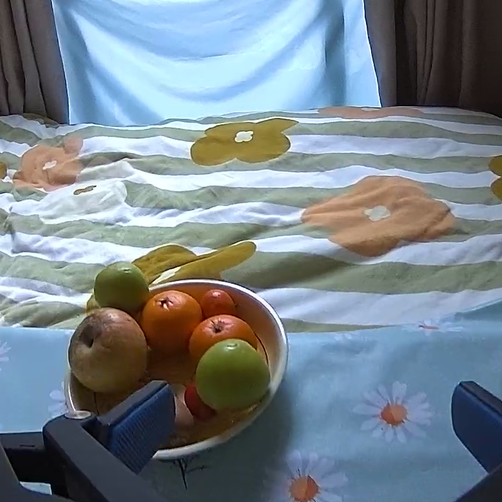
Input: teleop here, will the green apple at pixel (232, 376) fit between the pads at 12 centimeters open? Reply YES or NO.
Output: YES
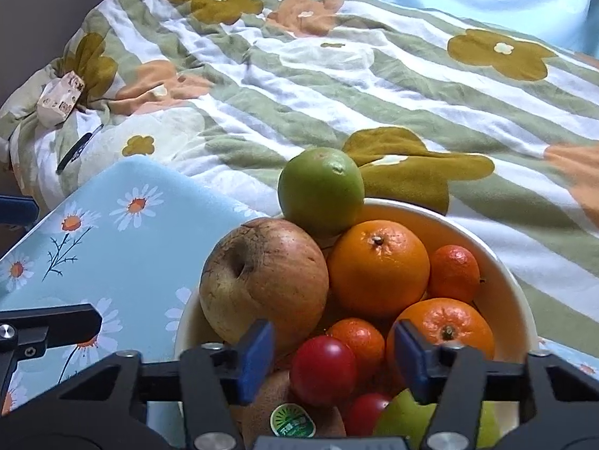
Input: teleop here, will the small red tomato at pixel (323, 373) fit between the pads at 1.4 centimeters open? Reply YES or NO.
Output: NO
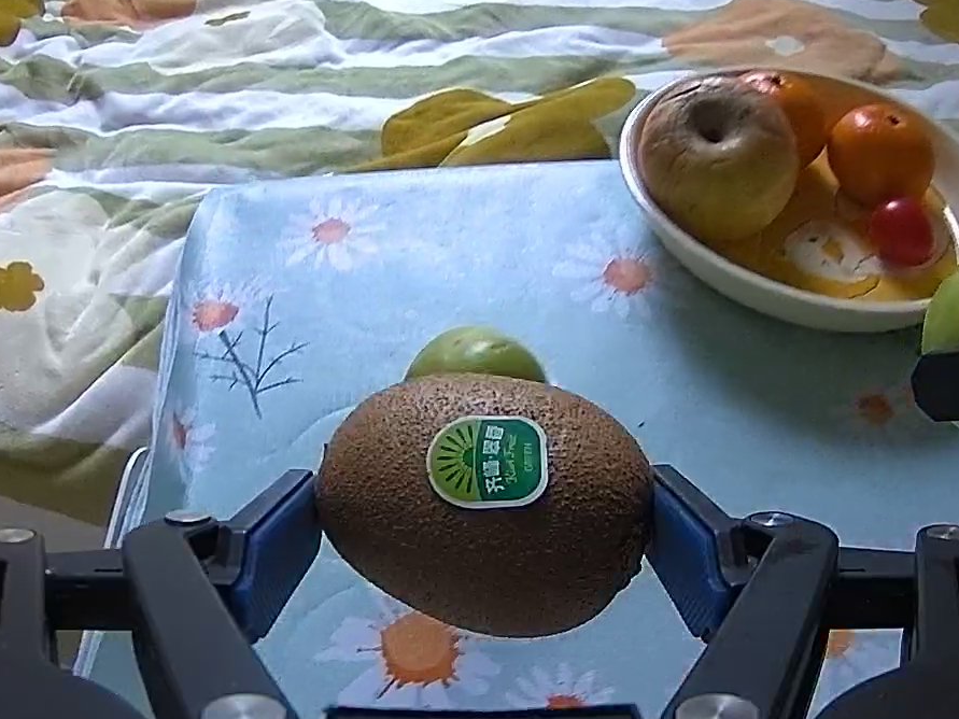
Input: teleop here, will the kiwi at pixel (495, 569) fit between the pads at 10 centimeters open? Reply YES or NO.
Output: YES
